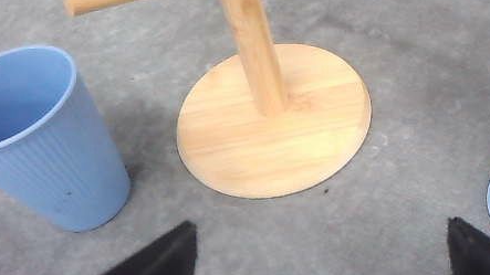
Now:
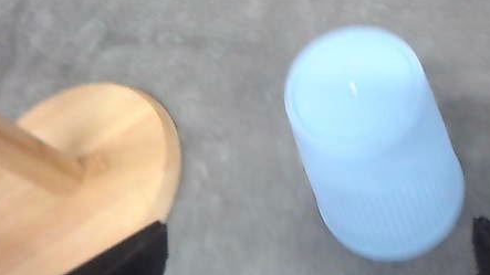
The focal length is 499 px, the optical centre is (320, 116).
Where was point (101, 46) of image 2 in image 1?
[318, 23]
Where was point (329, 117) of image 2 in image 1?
out of view
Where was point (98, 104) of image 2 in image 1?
[313, 60]
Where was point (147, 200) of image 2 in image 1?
[337, 143]
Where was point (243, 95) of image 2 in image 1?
[436, 96]
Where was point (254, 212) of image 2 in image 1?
[424, 188]
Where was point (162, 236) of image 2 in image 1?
on the gripper
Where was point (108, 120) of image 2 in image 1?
[318, 75]
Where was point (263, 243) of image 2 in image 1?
[427, 215]
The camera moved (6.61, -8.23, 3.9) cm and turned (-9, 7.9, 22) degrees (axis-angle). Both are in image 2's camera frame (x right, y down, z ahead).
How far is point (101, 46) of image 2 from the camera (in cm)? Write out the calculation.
Match in image 1: (318, 23)
Lens distortion: small
Without the rotation = (318, 23) rotated by (9, -7.9, -22) degrees = (196, -40)
Shift in x = 196 - 101 = 95 px
Pixels from centre = 196 - 320 = -124 px
Depth = (focal length × move right - pixels from centre × move ahead) / shift = (499 × 6.61 - (-124) × 3.9) / 95 = (3298.39 - (-483.6)) / 95 = 3781.99 / 95 = 39.8 cm
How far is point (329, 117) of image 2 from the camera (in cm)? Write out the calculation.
Match in image 1: out of view, so can't triangulate
Depth by eye ≈ 19.6 cm
